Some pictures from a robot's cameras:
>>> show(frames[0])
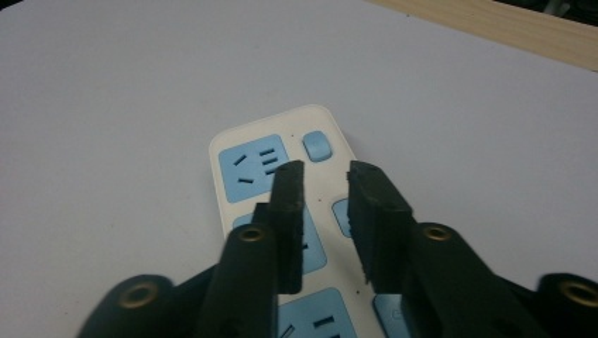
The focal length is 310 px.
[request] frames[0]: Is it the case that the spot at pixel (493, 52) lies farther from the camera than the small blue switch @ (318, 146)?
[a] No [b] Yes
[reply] b
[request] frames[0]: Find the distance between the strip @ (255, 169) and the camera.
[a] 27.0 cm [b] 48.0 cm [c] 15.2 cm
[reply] c
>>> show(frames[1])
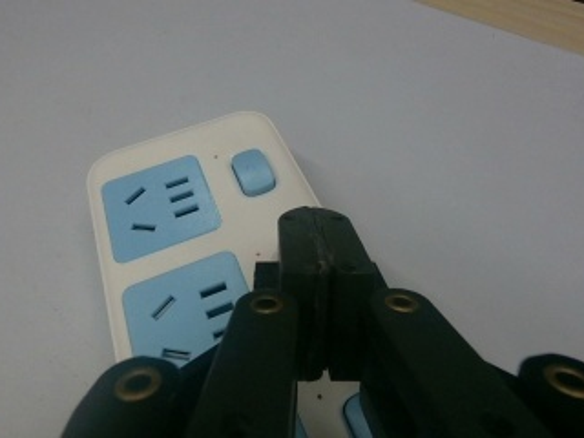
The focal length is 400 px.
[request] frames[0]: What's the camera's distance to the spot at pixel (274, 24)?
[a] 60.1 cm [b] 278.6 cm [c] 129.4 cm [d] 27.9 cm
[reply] d
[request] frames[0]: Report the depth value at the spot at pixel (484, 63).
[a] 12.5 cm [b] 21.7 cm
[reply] b
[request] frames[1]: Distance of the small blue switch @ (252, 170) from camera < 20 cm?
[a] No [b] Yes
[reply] b
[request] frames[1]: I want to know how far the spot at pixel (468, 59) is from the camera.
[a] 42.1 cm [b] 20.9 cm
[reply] b
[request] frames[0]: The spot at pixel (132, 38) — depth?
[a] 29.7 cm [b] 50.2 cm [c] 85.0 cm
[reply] a
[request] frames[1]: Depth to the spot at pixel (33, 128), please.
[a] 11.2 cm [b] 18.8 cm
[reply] b
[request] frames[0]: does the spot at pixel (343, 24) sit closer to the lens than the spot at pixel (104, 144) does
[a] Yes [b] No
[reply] b
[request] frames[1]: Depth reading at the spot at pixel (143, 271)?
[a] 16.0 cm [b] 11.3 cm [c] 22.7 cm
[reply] b
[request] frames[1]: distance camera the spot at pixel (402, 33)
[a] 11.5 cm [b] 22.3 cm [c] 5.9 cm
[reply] b
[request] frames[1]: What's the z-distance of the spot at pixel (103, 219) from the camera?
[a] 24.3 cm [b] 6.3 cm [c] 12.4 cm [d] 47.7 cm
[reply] c
